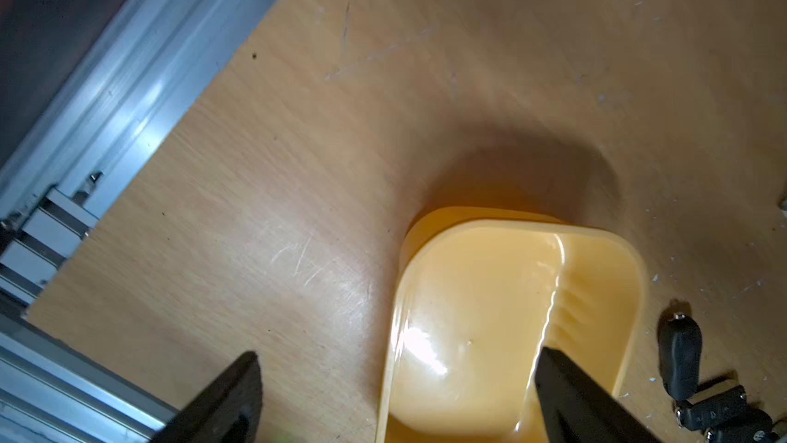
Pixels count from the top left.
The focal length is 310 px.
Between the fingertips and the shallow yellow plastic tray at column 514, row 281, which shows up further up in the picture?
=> the shallow yellow plastic tray at column 514, row 281
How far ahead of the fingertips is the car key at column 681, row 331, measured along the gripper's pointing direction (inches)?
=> 5.3 in
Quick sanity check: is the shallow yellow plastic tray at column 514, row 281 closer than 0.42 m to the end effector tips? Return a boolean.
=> true
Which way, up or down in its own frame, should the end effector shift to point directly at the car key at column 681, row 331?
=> down
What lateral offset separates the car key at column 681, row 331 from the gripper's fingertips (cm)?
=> 26.0 cm to the right
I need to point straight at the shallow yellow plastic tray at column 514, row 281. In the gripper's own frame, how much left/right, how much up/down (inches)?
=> 4.0 in to the right, then 3.9 in down
